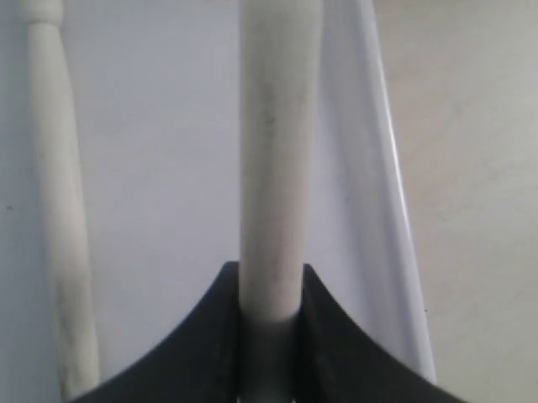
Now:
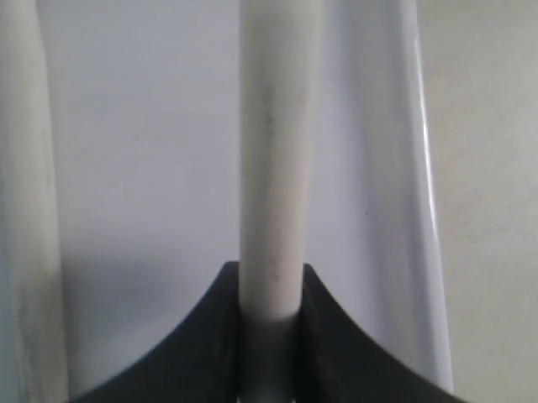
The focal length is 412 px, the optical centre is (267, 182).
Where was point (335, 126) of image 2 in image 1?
[315, 130]
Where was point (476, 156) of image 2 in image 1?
[437, 149]
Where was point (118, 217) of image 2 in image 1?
[136, 217]
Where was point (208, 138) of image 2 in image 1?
[207, 145]
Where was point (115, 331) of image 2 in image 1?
[137, 314]
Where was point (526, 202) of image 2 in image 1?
[485, 186]
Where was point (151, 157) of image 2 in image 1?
[161, 164]
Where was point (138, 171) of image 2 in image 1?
[150, 177]
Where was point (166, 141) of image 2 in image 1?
[172, 150]
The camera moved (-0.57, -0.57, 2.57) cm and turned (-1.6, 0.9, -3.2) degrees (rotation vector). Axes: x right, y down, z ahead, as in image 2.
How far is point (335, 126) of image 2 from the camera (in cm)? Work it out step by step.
Match in image 1: (315, 130)
Lens distortion: small
Corrected for the turn = (315, 130) rotated by (1.6, -0.9, 3.2) degrees = (312, 121)
Shift in x = 312 - 335 = -23 px
Pixels from centre = 312 - 267 = 45 px
Depth = (focal length * move right - pixels from centre * move ahead) / shift = (412 * (-0.57) - 45 * 2.57) / (-23) = (-234.84 - 115.65) / (-23) = -350.49 / (-23) = 15.2 cm
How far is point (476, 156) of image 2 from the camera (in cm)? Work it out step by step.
Match in image 1: (437, 149)
Lens distortion: small
Corrected for the turn = (437, 149) rotated by (1.6, -0.9, 3.2) degrees = (432, 147)
Shift in x = 432 - 476 = -44 px
Pixels from centre = 432 - 267 = 165 px
Depth = (focal length * move right - pixels from centre * move ahead) / shift = (412 * (-0.57) - 165 * 2.57) / (-44) = (-234.84 - 424.05) / (-44) = -658.89 / (-44) = 15.0 cm
